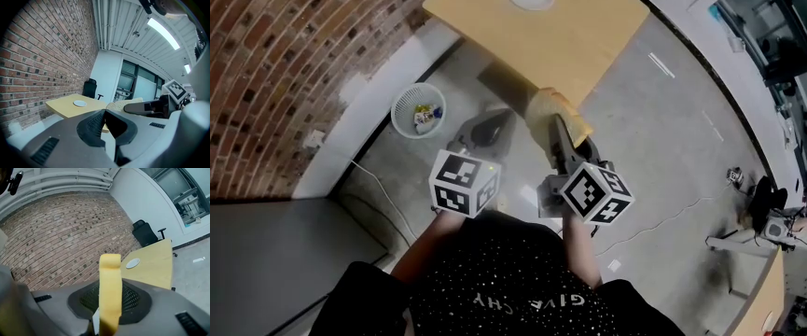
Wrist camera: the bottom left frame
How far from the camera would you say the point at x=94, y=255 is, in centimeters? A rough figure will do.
roughly 91 cm
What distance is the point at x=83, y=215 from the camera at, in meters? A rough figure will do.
roughly 0.98 m
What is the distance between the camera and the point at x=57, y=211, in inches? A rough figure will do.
roughly 31 in
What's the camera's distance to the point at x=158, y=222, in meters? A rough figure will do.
roughly 1.11 m
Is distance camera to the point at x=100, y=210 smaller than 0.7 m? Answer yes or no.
no
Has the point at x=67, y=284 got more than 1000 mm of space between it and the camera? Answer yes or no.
no
